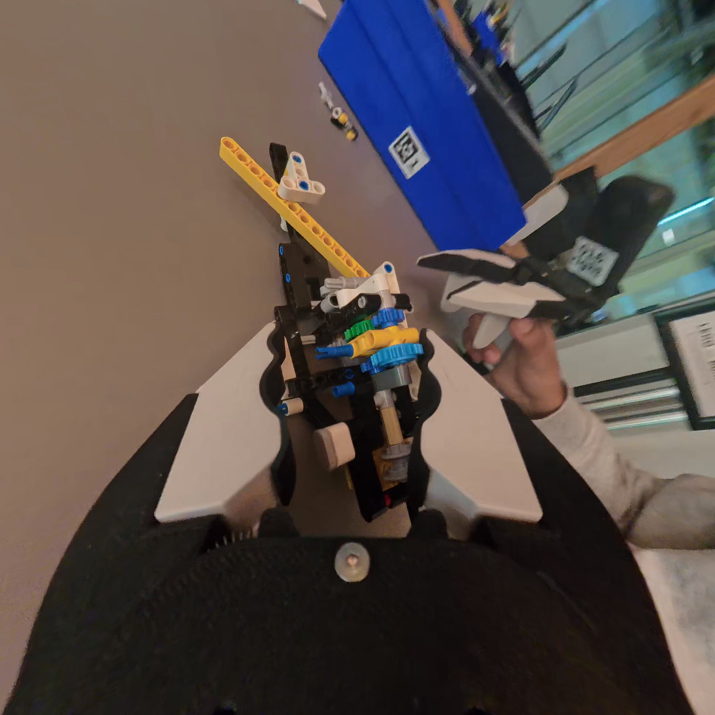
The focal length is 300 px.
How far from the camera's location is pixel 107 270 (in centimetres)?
11.3

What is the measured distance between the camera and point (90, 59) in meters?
0.134

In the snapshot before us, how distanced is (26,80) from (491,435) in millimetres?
205

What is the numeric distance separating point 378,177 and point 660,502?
448 millimetres

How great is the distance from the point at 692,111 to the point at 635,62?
366.7 cm

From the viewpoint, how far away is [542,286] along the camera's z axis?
0.807ft

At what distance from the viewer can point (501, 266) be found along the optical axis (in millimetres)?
262

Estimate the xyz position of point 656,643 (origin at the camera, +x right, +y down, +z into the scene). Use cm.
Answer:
(4.5, 4.3, 4.5)

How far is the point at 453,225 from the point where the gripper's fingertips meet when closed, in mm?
286

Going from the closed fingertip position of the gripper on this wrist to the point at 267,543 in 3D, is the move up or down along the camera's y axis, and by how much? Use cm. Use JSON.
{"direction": "down", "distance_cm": 4.7}

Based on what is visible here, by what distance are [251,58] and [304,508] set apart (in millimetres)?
312

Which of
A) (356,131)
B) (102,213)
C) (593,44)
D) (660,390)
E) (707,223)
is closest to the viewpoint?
(102,213)

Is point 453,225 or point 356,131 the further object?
point 453,225

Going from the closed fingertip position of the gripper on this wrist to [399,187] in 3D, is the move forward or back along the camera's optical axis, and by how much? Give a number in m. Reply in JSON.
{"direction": "forward", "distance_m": 0.213}

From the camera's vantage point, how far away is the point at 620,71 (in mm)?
4038

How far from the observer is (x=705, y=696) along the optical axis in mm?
169

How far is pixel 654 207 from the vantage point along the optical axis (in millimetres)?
215

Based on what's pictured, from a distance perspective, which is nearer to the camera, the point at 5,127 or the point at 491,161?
the point at 5,127

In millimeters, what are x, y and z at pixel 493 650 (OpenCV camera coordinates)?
(19, 40, 41)

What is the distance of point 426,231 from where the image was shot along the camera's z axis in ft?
1.277

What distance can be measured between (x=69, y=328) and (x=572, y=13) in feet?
23.588

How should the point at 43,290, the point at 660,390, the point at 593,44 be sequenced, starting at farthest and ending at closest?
the point at 593,44 → the point at 660,390 → the point at 43,290

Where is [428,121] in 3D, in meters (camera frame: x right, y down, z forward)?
(0.073, -0.244, 0.310)

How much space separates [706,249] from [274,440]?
5.202 meters

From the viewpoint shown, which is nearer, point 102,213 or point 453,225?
point 102,213

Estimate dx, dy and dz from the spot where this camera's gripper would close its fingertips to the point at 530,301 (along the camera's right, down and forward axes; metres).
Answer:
(0.125, -0.026, 0.065)

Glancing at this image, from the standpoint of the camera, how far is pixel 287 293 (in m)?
0.162
